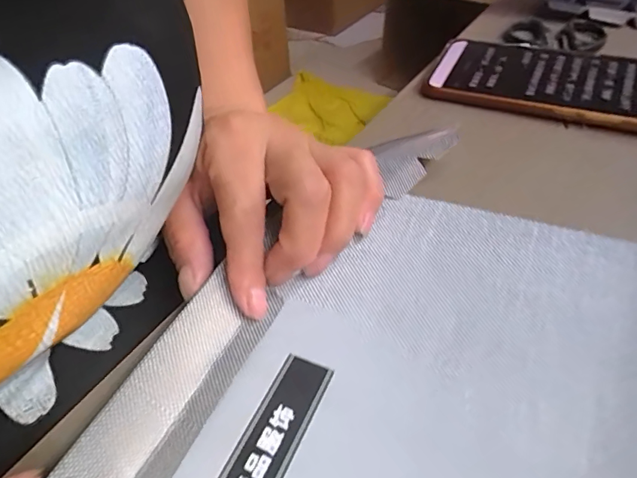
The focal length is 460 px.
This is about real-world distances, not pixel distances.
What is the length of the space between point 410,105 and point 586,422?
0.860 feet

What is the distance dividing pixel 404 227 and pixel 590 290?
8.1cm

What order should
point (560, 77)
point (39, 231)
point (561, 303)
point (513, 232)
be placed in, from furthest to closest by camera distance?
point (560, 77), point (513, 232), point (561, 303), point (39, 231)

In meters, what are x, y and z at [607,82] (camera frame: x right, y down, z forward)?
(0.193, -0.104, 0.315)

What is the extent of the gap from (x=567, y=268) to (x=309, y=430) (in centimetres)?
12.6

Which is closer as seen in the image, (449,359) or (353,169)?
(449,359)

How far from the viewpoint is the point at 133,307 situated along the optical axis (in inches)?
8.33

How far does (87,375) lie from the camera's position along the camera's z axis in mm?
189

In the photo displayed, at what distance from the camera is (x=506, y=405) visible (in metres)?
0.166

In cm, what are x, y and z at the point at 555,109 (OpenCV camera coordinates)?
(15.2, -8.3, 30.1)

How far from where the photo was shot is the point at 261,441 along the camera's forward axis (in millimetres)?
161

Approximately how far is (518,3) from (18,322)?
1.488 ft

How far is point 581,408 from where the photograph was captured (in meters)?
0.159

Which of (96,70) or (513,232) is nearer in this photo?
(96,70)

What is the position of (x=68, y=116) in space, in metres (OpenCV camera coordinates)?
(-0.074, -0.036, 0.134)

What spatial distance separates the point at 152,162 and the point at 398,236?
11.8cm

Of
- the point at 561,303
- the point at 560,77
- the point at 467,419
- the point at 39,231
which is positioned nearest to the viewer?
the point at 39,231

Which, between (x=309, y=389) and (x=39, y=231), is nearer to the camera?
(x=39, y=231)

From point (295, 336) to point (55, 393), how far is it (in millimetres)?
98

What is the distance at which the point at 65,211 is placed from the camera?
135 mm

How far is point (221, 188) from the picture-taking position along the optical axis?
193mm

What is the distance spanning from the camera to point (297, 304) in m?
0.202

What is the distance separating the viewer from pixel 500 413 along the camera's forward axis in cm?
16.5
